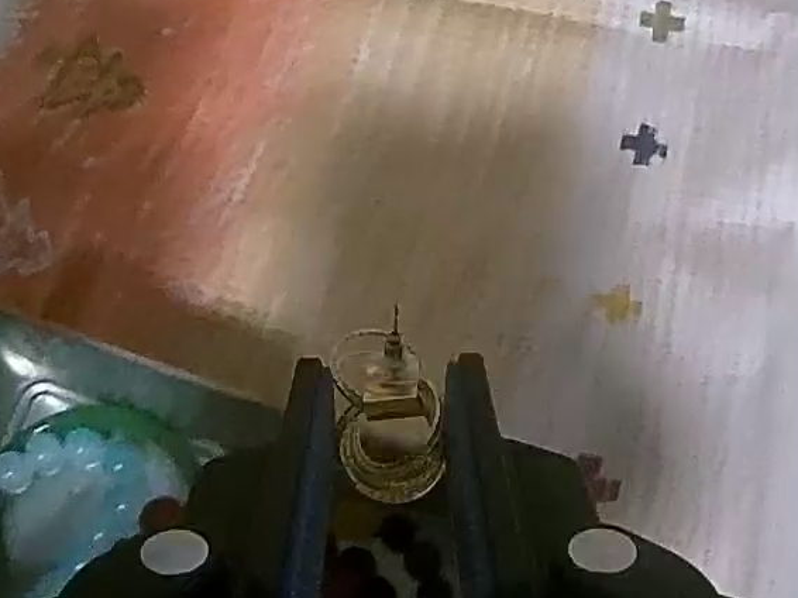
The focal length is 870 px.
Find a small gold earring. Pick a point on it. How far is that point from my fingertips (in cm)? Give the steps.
Where the fingertips would meet: at (408, 422), depth ≈ 12.9 cm
Small gold earring: at (388, 425), depth ≈ 11.8 cm
Forward = object depth − fingertip depth = 11.8 − 12.9 = -1.1 cm
Right of the fingertips ≈ -0.3 cm
Down from the fingertips ≈ -0.3 cm
Straight-line distance = √(forward² + right² + down²) = √((-1.1)² + (-0.3)² + (-0.3)²) = 1.2 cm
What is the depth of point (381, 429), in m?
0.12
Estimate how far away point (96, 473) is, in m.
0.22
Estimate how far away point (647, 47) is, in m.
0.30
